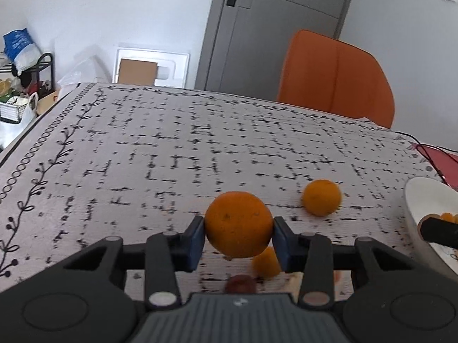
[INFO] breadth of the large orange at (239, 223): 3.4 cm
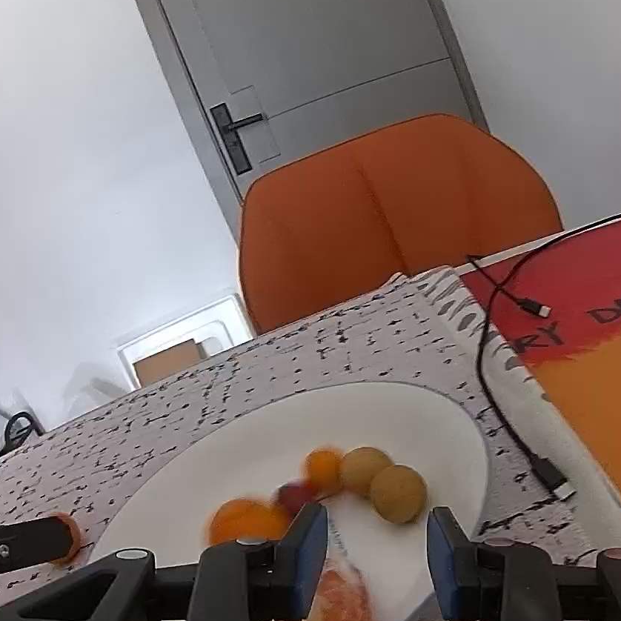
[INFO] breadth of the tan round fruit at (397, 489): 2.4 cm
